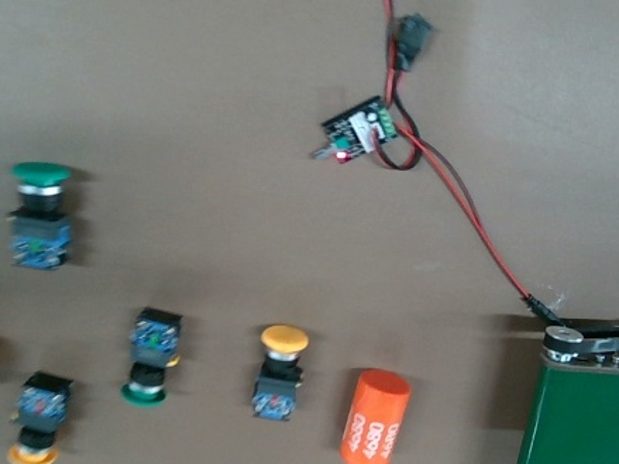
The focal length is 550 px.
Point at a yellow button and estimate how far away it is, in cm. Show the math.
Location: (285, 339)
Endpoints: (261, 339), (308, 339)
Span in pixels = 308 - 261 = 47 px
Physical span ≈ 4.0 cm
Distance from the camera = focal length * physical span / span in pixels = 550 * 4.0 / 47 = 46.8 cm
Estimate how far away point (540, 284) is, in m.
0.476
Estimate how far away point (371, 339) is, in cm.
48.8
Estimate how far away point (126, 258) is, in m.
0.456
